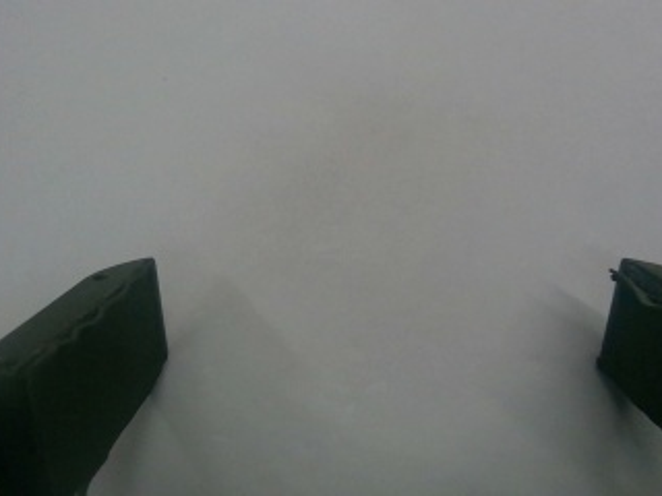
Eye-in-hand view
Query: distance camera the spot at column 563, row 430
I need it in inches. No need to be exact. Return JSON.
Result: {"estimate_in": 3}
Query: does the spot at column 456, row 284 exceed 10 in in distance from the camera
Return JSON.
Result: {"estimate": false}
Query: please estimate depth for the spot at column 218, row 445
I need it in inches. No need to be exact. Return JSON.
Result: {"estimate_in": 3}
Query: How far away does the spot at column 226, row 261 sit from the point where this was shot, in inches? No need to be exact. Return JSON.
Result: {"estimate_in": 4}
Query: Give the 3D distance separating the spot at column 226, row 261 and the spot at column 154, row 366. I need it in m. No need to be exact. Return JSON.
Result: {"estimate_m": 0.03}
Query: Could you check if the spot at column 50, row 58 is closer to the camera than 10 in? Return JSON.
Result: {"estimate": true}
